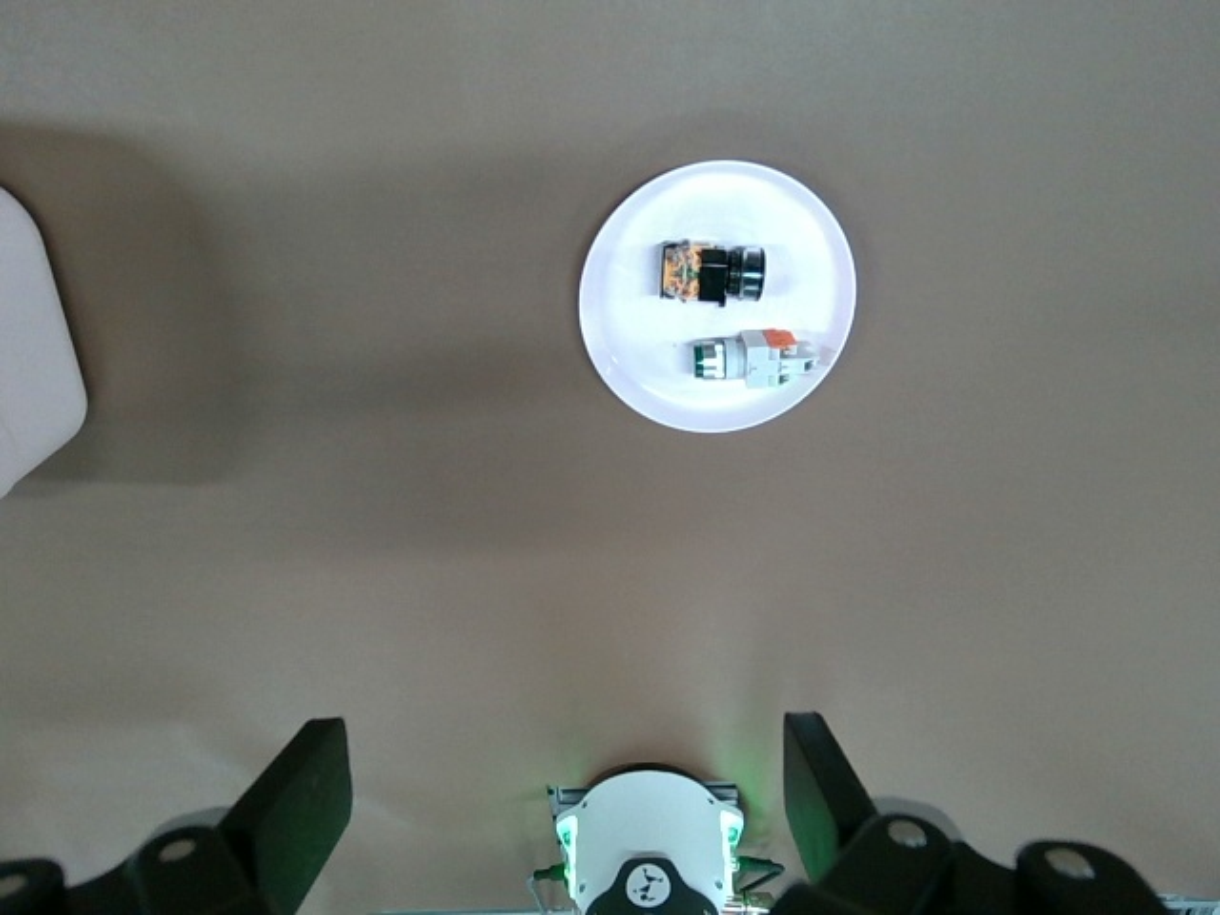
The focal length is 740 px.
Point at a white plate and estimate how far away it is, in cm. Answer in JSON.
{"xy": [734, 204], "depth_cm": 47.4}
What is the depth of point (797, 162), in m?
0.47
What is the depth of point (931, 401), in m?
0.54
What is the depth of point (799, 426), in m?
0.55
